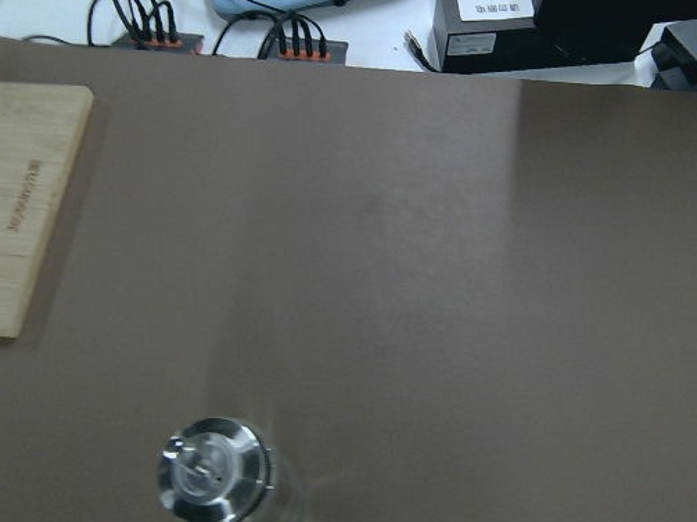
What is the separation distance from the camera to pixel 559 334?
50.0 cm

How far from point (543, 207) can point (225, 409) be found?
0.31 meters

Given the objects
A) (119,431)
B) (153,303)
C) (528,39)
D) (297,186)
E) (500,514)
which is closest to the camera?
(500,514)

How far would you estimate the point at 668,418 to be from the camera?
0.47m

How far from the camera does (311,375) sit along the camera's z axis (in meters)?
0.49

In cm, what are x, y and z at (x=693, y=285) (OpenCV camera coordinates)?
(28.0, 2.0, 51.2)

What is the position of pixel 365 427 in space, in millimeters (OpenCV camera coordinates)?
(12, 123, 476)

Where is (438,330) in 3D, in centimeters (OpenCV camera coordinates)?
(7.1, 5.5, 50.5)

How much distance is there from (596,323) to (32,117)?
1.698ft

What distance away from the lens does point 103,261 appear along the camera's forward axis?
539 millimetres

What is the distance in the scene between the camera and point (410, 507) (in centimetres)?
45.2

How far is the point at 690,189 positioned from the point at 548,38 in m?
0.24

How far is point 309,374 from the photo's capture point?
49.4 centimetres

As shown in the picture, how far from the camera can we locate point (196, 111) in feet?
1.96

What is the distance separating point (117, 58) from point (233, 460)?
0.46 metres

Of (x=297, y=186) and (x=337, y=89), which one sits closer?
(x=297, y=186)

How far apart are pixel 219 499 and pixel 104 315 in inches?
10.45

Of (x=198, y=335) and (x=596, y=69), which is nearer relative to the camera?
(x=198, y=335)

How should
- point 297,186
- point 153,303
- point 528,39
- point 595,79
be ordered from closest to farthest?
point 153,303
point 297,186
point 528,39
point 595,79

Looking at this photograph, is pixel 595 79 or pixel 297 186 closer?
pixel 297 186

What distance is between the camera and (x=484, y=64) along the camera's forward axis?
2.350 ft

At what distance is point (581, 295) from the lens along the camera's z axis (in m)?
0.51

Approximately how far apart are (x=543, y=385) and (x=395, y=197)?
0.20m
